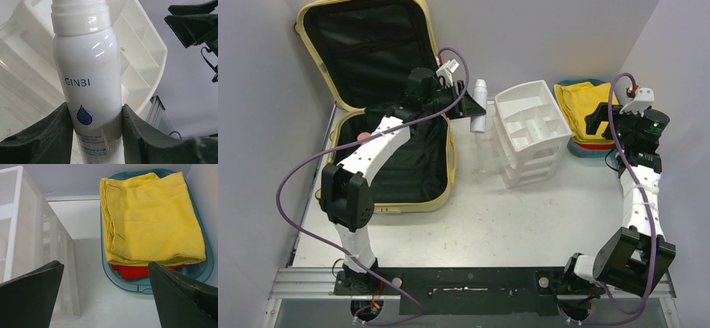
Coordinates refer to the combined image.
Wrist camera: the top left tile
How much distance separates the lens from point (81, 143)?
0.132 m

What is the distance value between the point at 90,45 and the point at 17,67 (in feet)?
1.158

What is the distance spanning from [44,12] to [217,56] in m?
0.390

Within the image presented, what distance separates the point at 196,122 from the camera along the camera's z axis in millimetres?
835

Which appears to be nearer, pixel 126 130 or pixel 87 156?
pixel 126 130

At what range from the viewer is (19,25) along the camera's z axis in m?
0.248

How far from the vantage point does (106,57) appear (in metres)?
0.099

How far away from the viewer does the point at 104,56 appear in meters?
0.098

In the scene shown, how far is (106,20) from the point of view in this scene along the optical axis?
0.097 metres

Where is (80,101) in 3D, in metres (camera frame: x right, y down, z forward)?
(-0.019, 0.013, 0.110)

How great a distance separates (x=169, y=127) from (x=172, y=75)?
11.42 inches

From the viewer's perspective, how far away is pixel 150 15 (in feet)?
2.144

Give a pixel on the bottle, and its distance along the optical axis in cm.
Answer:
[88,69], 9.8 cm

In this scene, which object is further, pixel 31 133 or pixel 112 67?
pixel 112 67

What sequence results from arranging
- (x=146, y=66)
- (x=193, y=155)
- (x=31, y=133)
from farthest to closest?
(x=146, y=66) > (x=31, y=133) > (x=193, y=155)

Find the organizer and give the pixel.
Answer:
(133,57)

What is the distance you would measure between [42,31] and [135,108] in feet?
0.608

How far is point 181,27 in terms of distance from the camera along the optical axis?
36.8 centimetres

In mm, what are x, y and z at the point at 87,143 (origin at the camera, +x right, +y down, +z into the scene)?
(-17, 47, 128)
